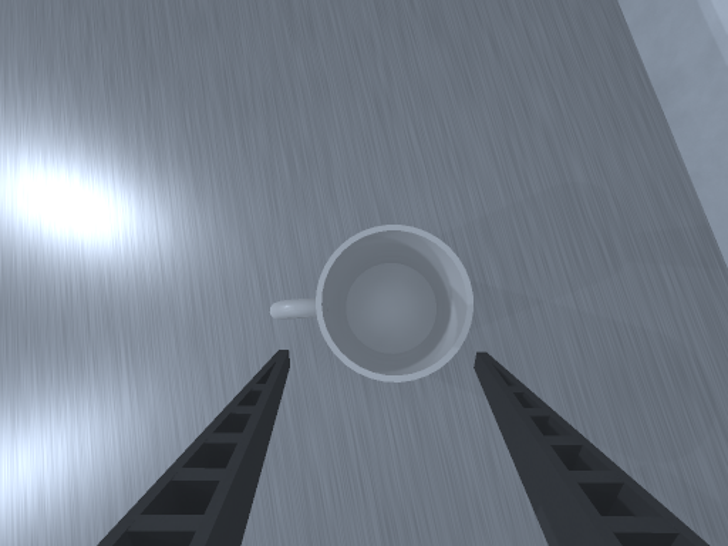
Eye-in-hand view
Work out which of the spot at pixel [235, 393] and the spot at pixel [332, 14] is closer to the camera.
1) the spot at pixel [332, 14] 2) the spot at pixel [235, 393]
2)
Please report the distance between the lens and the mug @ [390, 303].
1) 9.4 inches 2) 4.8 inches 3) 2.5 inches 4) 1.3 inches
1)
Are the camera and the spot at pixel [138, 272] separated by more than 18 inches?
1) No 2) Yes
1)
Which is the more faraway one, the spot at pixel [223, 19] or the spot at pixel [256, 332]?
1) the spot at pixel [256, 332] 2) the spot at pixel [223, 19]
2)
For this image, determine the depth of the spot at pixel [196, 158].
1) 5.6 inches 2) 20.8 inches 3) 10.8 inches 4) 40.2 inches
3)
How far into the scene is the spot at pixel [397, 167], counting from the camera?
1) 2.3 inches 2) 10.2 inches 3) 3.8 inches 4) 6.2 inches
2)
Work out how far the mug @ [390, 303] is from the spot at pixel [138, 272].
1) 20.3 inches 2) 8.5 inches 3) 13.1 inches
2)
